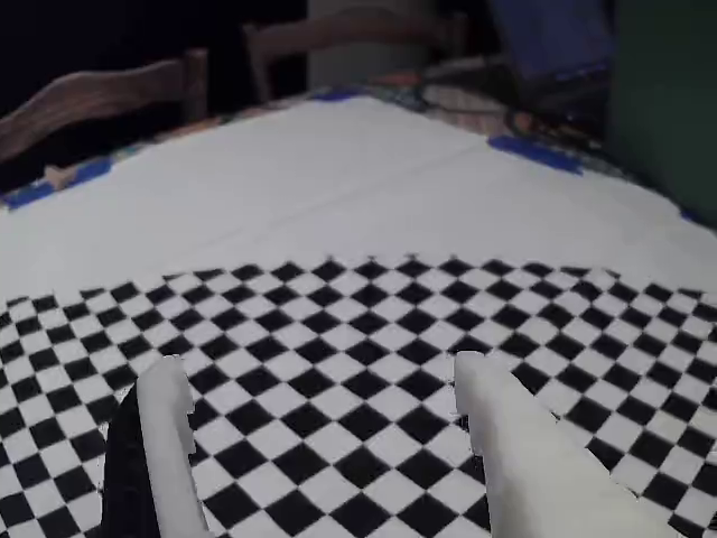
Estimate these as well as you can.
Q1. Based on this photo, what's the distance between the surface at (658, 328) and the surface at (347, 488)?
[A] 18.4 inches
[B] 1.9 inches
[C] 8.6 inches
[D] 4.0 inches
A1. [C]

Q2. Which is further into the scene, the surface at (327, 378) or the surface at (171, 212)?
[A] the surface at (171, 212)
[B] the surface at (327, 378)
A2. [A]

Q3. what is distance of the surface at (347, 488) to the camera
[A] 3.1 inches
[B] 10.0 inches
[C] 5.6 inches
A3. [B]

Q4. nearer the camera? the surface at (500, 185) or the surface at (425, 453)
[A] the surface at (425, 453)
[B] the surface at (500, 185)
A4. [A]

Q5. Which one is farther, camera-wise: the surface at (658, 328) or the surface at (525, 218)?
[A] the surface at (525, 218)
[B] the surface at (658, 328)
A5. [A]

